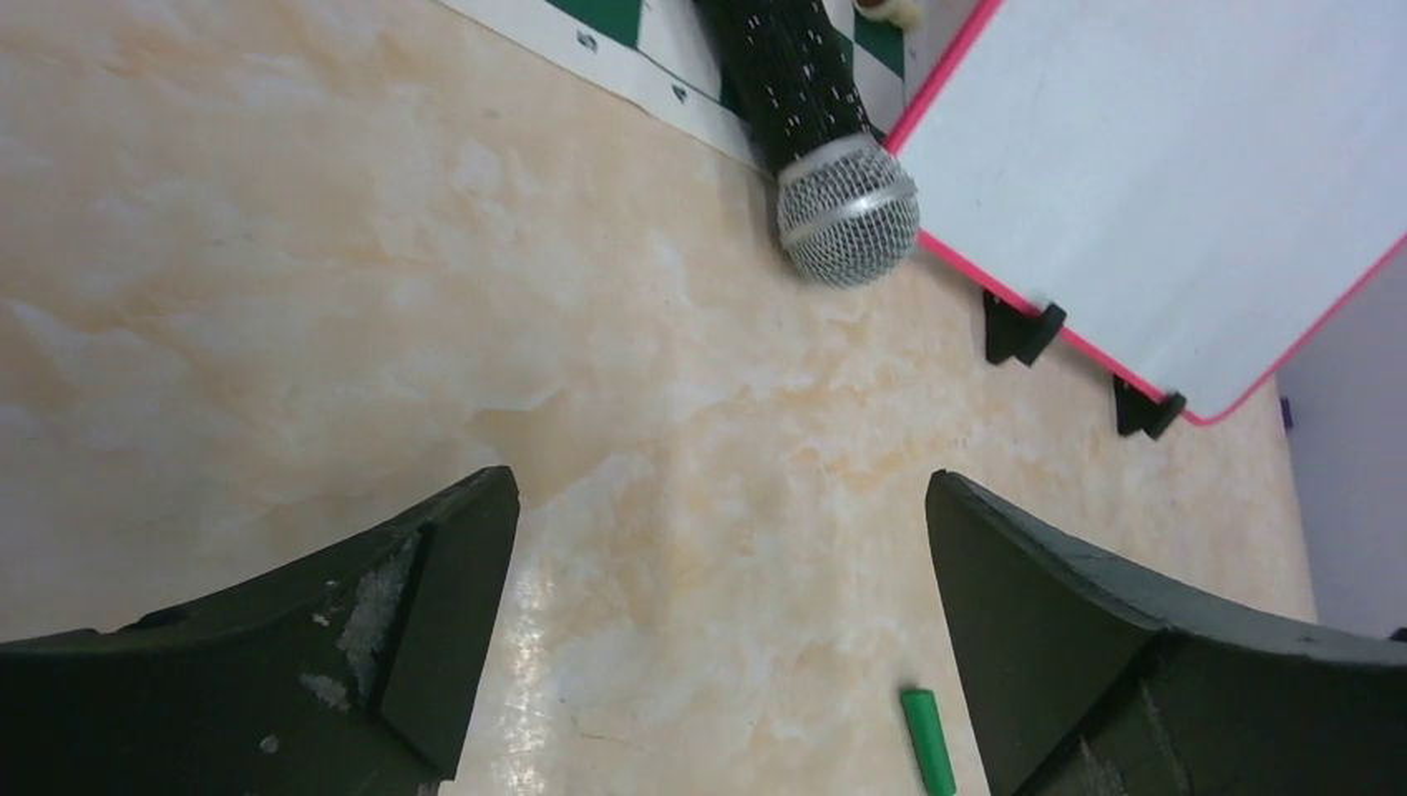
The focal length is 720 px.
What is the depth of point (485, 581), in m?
0.13
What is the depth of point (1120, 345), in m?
0.39
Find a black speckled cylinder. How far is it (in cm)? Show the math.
Pixel: (774, 33)
Edge pixels: (735, 87), (840, 42)
Apparent size = √((840 − 735)² + (87 − 42)²) = 114 px
True size ≈ 4.0 cm
Distance from the camera = focal length × true size / apparent size = 720 × 4.0 / 114 = 25.3 cm
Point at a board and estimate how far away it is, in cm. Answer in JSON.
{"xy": [1150, 145], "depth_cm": 31.3}
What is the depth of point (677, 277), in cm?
24.0
